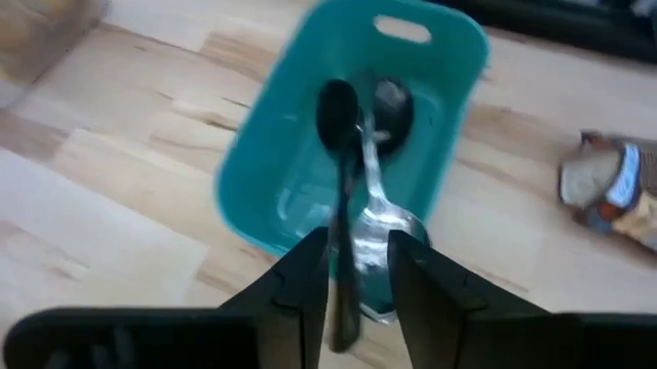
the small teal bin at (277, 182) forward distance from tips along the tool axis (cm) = 9.7
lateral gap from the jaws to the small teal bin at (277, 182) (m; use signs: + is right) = -0.042
